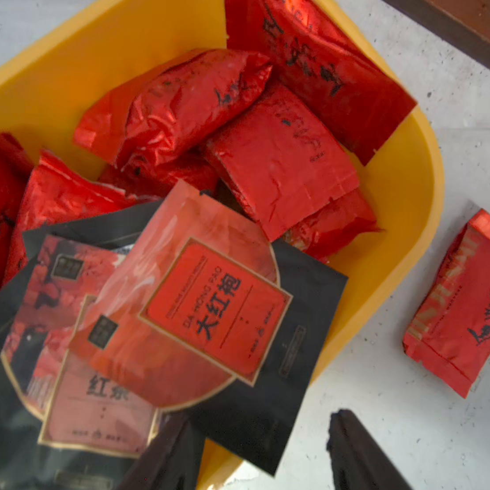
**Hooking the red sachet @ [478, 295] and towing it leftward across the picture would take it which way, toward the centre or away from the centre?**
toward the centre

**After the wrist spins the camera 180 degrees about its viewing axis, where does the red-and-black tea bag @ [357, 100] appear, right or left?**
left

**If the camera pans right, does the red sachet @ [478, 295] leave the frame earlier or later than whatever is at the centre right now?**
later

